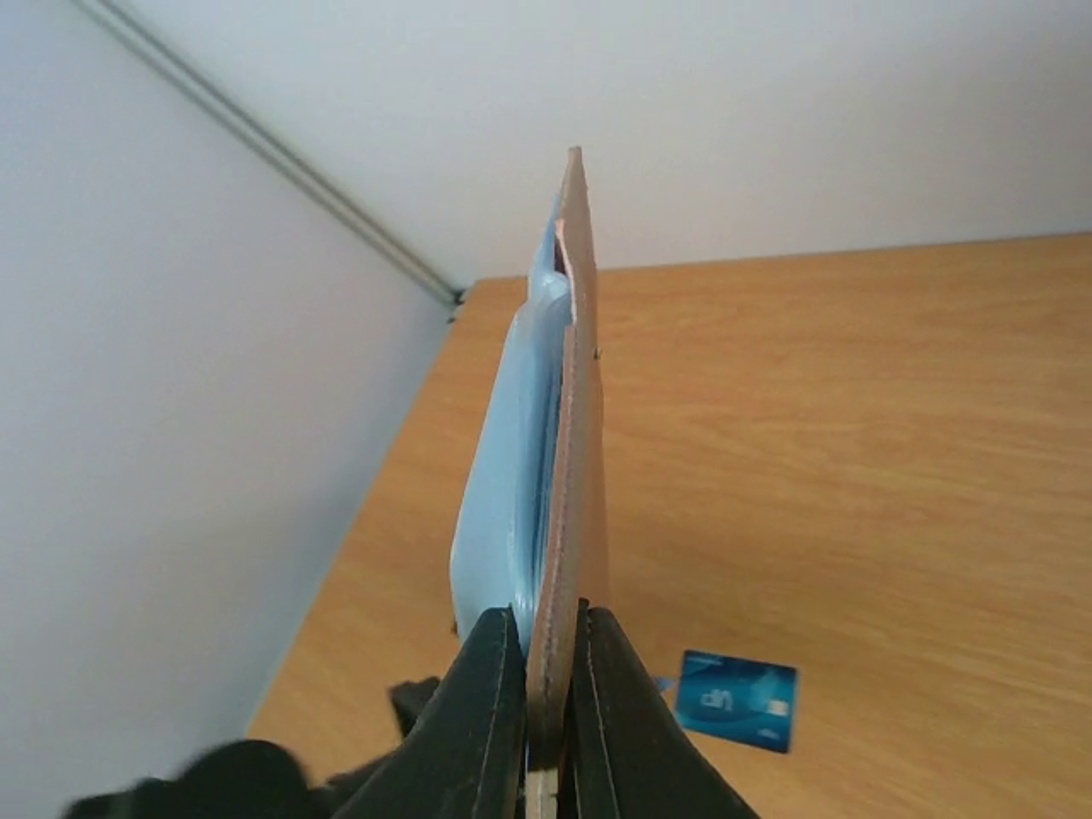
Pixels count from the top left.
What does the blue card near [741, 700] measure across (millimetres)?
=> Roughly 53 millimetres.
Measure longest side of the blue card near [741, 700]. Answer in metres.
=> I'd put the blue card near [741, 700] at 0.082 metres.
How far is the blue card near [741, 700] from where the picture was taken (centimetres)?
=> 45.3 centimetres.
